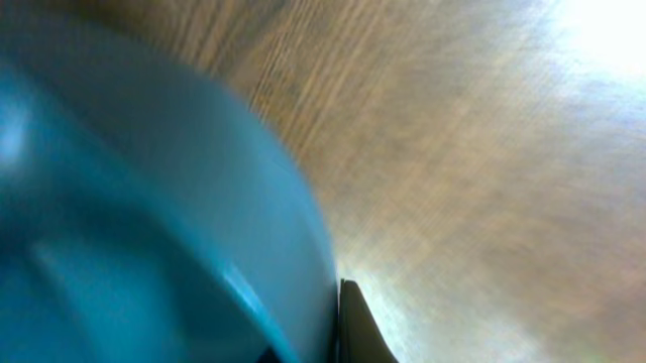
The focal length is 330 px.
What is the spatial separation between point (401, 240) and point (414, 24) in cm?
8.7

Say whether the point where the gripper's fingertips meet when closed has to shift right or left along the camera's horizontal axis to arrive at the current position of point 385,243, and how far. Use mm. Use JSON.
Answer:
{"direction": "right", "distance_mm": 29}

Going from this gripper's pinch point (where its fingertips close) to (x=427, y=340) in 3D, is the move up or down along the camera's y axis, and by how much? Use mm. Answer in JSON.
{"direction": "down", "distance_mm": 51}

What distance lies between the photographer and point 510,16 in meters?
0.100

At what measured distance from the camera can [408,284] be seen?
157 millimetres

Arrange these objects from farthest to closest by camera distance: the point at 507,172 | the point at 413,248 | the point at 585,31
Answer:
the point at 413,248 → the point at 507,172 → the point at 585,31

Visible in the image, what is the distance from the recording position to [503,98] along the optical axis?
0.368 ft

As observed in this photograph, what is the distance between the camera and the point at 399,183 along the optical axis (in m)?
0.131

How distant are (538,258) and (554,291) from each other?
2.4 cm

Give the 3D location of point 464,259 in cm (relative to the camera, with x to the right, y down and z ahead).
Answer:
(6.5, 3.6, 14.7)

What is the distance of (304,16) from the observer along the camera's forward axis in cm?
10.5

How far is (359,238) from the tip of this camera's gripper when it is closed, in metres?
0.055

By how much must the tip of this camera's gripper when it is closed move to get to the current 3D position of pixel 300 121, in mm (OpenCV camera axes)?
(-7, -57, 28)

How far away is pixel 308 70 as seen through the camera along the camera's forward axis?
0.113m

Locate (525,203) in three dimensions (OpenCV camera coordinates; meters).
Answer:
(0.082, 0.009, 0.131)

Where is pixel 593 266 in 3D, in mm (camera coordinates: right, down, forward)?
(120, 38, 143)

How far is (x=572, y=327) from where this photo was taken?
0.161m

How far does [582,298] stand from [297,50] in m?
0.170

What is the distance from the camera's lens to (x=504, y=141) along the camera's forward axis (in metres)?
0.119

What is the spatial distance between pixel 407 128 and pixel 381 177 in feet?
0.073

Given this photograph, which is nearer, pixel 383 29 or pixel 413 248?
pixel 383 29

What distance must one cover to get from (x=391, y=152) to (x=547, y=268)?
0.092m

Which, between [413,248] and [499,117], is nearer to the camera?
[499,117]

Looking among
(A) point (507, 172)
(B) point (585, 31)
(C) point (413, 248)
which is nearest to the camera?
(B) point (585, 31)

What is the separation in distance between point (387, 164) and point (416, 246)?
0.043 metres

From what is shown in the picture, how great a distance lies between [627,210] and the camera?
5.05 inches

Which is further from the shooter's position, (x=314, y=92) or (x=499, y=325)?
(x=499, y=325)
